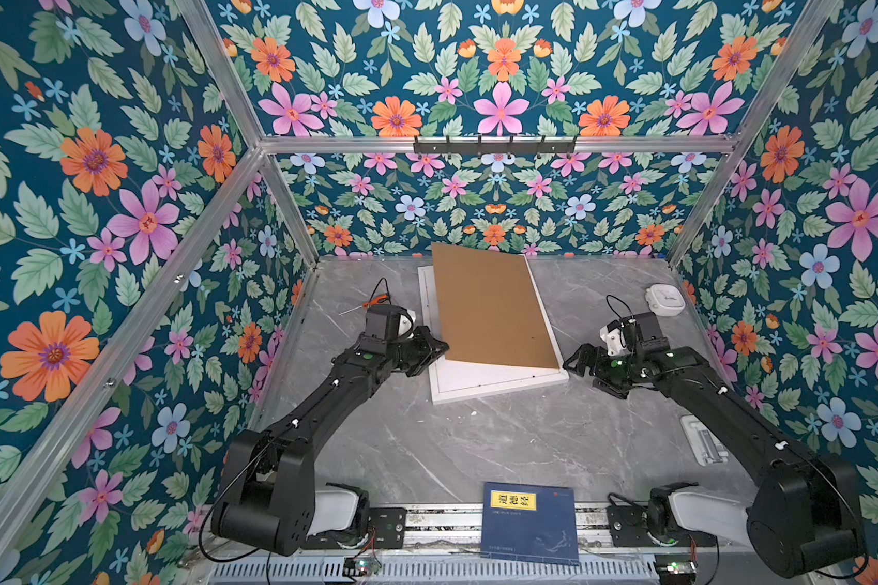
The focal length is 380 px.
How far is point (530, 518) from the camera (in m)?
0.756
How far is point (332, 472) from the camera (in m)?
0.824
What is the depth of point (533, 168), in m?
1.019
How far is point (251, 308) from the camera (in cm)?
95.7
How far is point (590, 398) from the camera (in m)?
0.930
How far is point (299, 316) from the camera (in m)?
1.118
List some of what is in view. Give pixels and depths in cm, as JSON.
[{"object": "white round device", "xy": [663, 300], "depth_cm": 107.4}, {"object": "blue booklet", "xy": [534, 523], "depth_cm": 75.0}]
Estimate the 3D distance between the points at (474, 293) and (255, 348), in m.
0.595
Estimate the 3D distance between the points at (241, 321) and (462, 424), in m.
0.587
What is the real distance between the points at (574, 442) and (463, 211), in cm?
69.2
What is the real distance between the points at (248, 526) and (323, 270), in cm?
89.9
